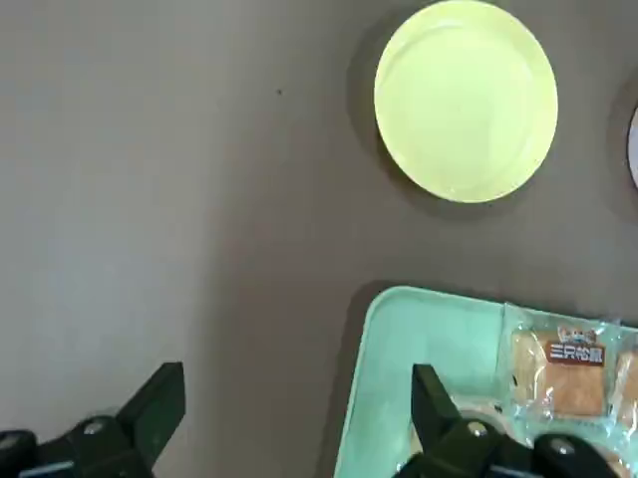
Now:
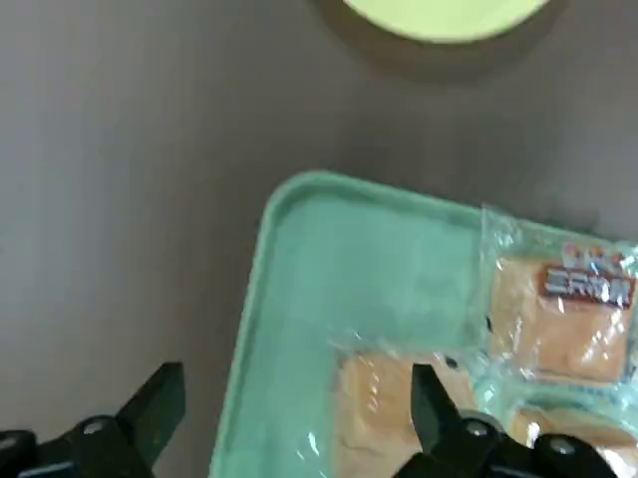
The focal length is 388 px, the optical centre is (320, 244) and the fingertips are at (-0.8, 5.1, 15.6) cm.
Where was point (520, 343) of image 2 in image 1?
[538, 392]
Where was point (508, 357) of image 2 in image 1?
[531, 402]
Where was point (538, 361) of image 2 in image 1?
[551, 405]
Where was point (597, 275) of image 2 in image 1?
[581, 346]
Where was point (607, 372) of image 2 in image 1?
[595, 410]
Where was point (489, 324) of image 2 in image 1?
[515, 380]
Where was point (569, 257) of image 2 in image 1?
[562, 335]
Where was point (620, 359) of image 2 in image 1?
[602, 400]
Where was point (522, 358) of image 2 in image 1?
[540, 403]
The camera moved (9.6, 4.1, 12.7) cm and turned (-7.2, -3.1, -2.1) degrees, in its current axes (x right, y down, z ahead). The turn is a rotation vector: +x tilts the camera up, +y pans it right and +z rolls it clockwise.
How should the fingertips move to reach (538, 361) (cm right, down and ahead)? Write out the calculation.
Match in image 1: (551, 405)
Lens distortion: small
Corrected for the turn = (551, 405) rotated by (7.2, 3.1, 2.1) degrees = (564, 363)
Disparity in x = 564 - 538 = 26 px
Pixels from centre = 564 - 320 = 244 px
Depth = (focal length · move right - pixels from centre · move ahead) / disparity = (388 · 9.6 - 244 · 12.7) / 26 = (3724.8 - 3098.8) / 26 = 626 / 26 = 24.1 cm
Right of the camera ≈ 13.7 cm
Down from the camera ≈ 7.4 cm
Offset = (right, down, depth) - fingertips = (13.7, 7.4, 24.1) - (-0.8, 5.1, 15.6) = (14.5, 2.3, 8.5) cm
Would the fingertips close on that exact spot? no
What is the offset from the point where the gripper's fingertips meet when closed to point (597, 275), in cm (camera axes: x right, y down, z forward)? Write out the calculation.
Match in image 1: (581, 346)
Lens distortion: small, but there's too little parallax to triangulate reliably
Depth ≈ 22.6 cm
Right of the camera ≈ 16.3 cm
Down from the camera ≈ 1.8 cm
Offset = (right, down, depth) - fingertips = (16.3, 1.8, 22.6) - (-0.8, 5.1, 15.6) = (17.1, -3.3, 7.0) cm
Would the fingertips close on that exact spot? no
